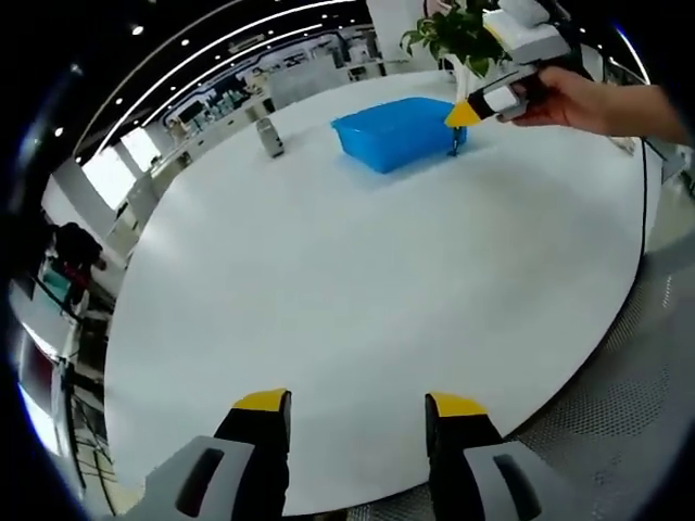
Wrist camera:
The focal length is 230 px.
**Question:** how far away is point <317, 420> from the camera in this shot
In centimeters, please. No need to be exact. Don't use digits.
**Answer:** thirteen centimetres

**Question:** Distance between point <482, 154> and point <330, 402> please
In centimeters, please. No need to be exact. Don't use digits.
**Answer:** thirty-three centimetres

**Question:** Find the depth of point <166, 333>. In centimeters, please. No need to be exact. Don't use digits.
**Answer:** twenty-one centimetres

